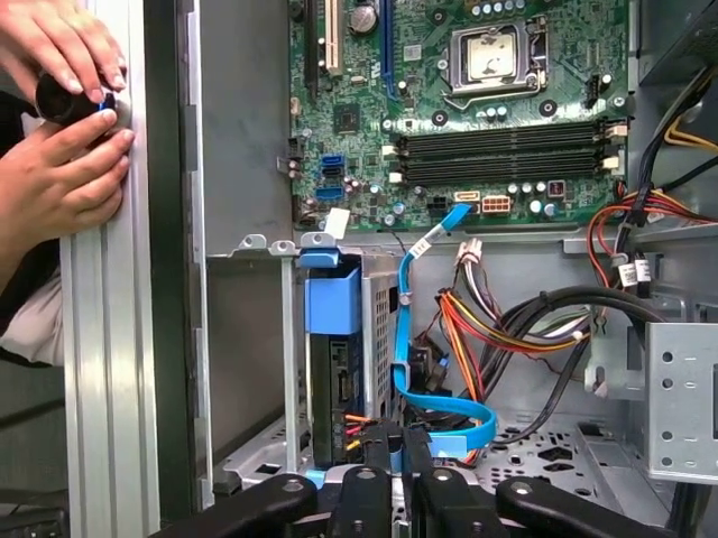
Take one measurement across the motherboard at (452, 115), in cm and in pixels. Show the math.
Real size ~ 24.7 cm
Edge pixels: (291, 115), (627, 115)
Apparent size = 627 - 291 = 336 px
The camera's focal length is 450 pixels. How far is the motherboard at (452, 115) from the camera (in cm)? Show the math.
Distance = focal length * real size / apparent size = 450 * 24.7 / 336 = 33.1 cm
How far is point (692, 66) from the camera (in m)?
0.28
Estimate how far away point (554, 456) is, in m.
0.28
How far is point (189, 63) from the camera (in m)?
0.22
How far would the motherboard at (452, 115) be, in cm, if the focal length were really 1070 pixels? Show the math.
Distance = focal length * real size / apparent size = 1070 * 24.7 / 336 = 78.7 cm
